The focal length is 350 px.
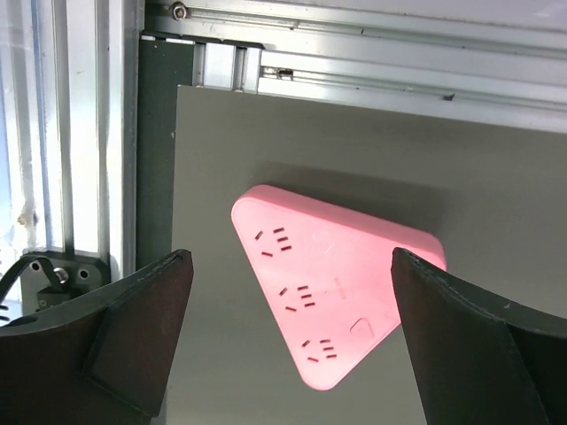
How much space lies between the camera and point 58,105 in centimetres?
24.7

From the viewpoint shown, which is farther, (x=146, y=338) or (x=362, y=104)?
(x=362, y=104)

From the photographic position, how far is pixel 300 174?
243mm

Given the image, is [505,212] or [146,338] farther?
[505,212]

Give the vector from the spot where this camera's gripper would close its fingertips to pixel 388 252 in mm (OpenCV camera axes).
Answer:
(58, 4, 52)

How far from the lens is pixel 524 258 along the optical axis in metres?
0.24

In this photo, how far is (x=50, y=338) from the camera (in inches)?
2.50

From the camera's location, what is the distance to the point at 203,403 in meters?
0.30

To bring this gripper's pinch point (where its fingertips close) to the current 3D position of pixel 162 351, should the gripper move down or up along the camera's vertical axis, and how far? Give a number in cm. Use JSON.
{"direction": "down", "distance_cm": 2.8}

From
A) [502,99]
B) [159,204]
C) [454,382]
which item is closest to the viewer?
[454,382]

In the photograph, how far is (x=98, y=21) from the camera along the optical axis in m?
0.23

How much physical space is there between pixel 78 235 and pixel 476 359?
0.28 metres

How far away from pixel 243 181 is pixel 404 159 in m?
0.11

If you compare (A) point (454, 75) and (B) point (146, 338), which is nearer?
(B) point (146, 338)

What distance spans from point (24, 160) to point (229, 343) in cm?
21.4

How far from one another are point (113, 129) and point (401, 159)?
0.20m

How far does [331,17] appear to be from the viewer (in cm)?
23.3

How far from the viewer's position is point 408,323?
0.13 metres

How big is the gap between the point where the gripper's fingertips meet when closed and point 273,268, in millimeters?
78

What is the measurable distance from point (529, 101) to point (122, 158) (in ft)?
0.93

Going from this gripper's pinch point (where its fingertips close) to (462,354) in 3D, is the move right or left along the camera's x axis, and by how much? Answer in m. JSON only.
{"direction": "right", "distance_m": 0.043}

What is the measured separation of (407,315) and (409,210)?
0.13m

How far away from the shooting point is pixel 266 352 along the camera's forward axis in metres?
0.28

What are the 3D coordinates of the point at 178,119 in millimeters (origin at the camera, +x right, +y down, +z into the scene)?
(-77, -66, 242)

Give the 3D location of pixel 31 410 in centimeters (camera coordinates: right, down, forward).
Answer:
(-4.7, 3.6, 6.3)

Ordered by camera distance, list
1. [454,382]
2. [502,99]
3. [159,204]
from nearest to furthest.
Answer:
1. [454,382]
2. [502,99]
3. [159,204]

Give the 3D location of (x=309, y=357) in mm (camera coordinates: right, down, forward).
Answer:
(15, 101, 240)
